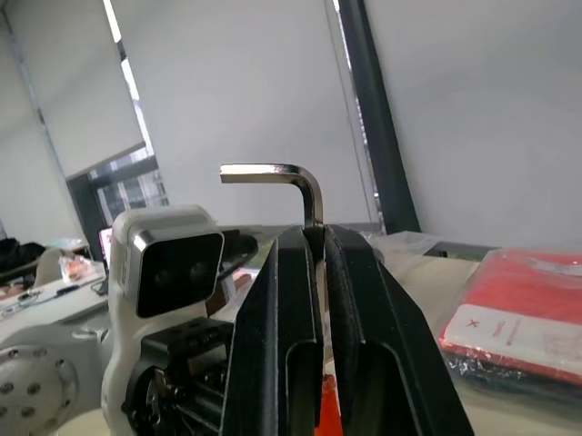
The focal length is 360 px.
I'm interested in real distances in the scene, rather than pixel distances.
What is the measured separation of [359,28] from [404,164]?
12.19 inches

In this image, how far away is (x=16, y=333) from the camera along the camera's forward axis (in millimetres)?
209

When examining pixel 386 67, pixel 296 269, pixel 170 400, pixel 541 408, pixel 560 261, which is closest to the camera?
pixel 296 269

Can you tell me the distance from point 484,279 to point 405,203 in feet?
1.466

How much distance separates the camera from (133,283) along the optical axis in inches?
6.37

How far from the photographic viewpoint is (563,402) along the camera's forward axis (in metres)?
0.275

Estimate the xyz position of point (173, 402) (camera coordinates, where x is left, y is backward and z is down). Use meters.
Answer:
(0.047, -0.149, 0.078)

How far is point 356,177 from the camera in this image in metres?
0.909

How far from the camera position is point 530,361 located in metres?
0.294

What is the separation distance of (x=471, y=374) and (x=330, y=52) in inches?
29.26

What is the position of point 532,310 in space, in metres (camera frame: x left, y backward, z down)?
(-0.239, -0.346, 0.091)

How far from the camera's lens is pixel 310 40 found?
0.864 metres

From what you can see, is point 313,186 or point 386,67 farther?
point 386,67

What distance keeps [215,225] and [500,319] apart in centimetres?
30.9

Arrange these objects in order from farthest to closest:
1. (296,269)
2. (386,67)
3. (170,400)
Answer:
(386,67) > (170,400) > (296,269)

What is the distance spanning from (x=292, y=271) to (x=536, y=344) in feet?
1.063

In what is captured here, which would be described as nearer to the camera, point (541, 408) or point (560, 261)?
point (541, 408)

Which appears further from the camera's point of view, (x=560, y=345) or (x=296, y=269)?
(x=560, y=345)

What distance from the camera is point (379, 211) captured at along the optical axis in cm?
90.1

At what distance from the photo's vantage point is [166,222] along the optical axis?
0.167 meters

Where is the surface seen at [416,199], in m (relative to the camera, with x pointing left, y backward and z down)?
(-0.301, -0.829, -0.040)

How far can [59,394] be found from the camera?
0.682ft

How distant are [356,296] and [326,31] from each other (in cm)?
89.0
